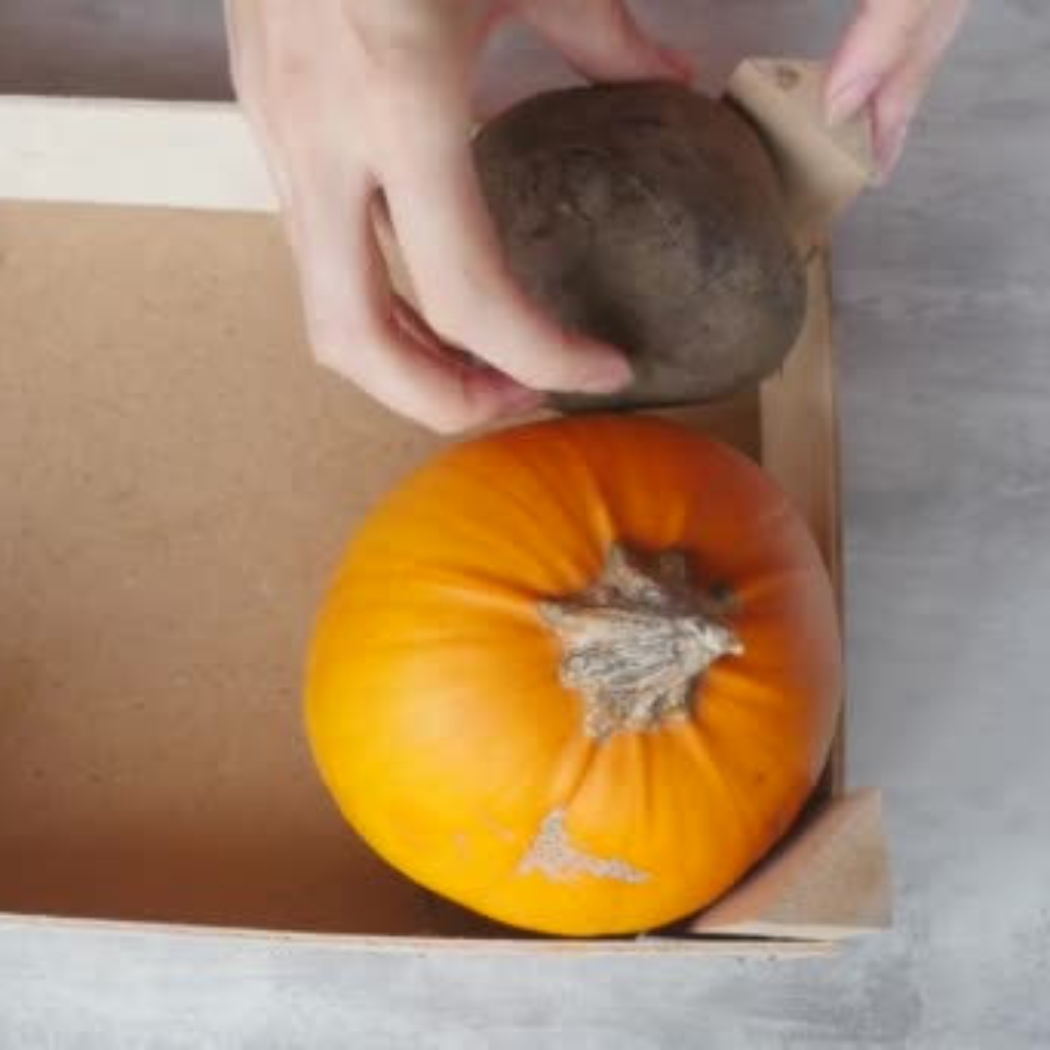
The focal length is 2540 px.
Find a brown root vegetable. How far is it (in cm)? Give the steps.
Location: (649, 234)
Edges: (526, 99), (772, 369)
Apparent span = sqrt((772 - 526)**2 + (369 - 99)**2) = 365 px
Actual span ~ 10.1 cm
Depth = focal length * actual span / apparent span = 2540 * 10.1 / 365 = 70.3 cm
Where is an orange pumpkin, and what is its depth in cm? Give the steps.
Location: (578, 673)
Edges: (339, 796), (818, 551)
Apparent span = sqrt((818 - 339)**2 + (796 - 551)**2) = 538 px
Actual span ~ 14.3 cm
Depth = focal length * actual span / apparent span = 2540 * 14.3 / 538 = 67.5 cm
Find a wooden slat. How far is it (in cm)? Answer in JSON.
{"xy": [56, 922], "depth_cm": 69.3}
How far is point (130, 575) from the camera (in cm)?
78.9
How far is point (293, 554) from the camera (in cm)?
79.2
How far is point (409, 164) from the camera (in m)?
0.621
